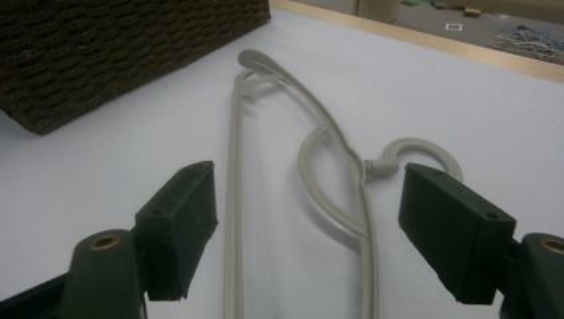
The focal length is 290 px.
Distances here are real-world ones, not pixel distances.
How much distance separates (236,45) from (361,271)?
36.1cm

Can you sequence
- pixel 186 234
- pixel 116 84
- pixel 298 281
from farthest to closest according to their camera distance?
pixel 116 84 > pixel 298 281 > pixel 186 234

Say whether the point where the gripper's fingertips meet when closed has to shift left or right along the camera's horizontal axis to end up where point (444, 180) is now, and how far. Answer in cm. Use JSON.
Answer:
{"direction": "right", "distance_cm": 4.1}

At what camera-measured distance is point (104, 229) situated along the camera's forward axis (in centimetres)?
22.1

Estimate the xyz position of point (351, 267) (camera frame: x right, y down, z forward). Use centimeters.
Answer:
(4.7, 7.2, 19.1)

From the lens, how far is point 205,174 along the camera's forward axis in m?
0.093

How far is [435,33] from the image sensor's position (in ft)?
5.927

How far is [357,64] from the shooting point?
14.72 inches

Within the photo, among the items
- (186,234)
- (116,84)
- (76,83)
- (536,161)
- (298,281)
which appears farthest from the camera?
(116,84)

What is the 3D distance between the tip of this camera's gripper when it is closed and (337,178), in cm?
13.7

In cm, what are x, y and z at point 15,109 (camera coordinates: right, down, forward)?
(-26.2, -4.9, 28.3)

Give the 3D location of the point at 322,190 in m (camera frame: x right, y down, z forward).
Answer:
(0.031, 0.023, 0.218)

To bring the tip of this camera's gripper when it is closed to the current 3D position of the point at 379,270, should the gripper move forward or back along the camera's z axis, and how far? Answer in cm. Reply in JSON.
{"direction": "forward", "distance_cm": 7.6}

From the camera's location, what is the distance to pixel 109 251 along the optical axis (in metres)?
0.063

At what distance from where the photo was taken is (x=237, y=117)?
0.300 meters

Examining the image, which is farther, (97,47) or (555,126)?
(97,47)

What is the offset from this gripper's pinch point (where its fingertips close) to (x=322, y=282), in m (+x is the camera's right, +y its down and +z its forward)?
(0.018, 0.073, 0.073)

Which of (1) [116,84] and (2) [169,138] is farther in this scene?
(1) [116,84]

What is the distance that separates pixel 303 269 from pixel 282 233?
0.031 metres

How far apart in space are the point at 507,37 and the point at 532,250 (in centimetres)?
221.2

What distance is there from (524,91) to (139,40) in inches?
17.32

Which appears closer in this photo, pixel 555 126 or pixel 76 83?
pixel 555 126

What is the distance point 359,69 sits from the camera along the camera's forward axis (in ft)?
1.191

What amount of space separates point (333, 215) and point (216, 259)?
87mm

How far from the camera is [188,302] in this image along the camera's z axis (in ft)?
0.595

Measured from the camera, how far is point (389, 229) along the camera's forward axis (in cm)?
20.9

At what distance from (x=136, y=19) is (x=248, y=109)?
165 millimetres
